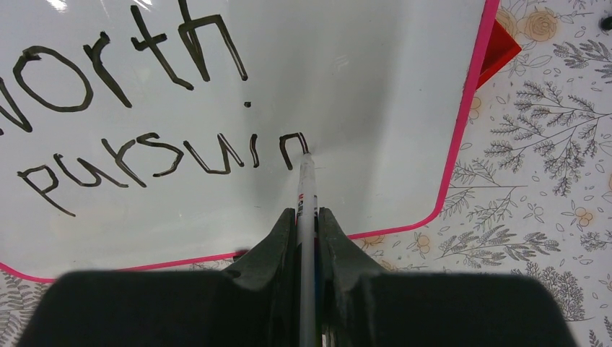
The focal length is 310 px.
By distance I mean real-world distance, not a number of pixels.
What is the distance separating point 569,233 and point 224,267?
1.019 feet

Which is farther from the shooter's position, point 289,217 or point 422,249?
point 422,249

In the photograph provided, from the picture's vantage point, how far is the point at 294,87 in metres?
0.156

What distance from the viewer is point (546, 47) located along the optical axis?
27.1 centimetres

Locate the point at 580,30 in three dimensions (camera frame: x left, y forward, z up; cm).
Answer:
(-23.8, 27.0, 12.8)

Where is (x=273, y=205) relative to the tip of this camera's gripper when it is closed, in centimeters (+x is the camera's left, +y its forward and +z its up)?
(2.4, 7.2, -0.2)

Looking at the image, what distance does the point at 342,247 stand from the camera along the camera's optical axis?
0.315 feet

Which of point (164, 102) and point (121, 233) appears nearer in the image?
point (164, 102)

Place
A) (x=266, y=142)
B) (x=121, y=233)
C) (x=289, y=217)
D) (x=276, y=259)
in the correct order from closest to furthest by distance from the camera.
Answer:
1. (x=276, y=259)
2. (x=289, y=217)
3. (x=266, y=142)
4. (x=121, y=233)

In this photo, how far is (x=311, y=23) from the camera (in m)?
0.135

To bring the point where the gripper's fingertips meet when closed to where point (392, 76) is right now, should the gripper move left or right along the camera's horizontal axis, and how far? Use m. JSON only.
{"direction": "right", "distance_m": 0.043}

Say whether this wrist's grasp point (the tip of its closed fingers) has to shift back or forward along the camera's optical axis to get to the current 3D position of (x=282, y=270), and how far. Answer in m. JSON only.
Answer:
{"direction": "back", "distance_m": 0.069}

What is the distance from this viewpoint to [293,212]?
0.139 m

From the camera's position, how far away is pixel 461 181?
27.7 centimetres

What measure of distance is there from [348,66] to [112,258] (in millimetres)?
235

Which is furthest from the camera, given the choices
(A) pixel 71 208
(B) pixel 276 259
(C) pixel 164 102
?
(A) pixel 71 208

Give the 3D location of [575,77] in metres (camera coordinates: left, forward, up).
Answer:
(-0.235, 0.271, 0.087)

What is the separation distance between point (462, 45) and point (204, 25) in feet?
0.389

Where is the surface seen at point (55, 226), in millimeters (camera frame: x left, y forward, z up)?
(175, 214, -34)

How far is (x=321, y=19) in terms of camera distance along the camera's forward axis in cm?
13.4

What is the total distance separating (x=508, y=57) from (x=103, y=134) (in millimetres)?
282

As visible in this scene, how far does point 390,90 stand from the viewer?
161 mm

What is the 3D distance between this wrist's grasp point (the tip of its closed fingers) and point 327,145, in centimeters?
5.2

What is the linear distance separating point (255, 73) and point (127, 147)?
3.40 inches

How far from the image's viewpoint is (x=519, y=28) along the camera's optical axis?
27.1cm
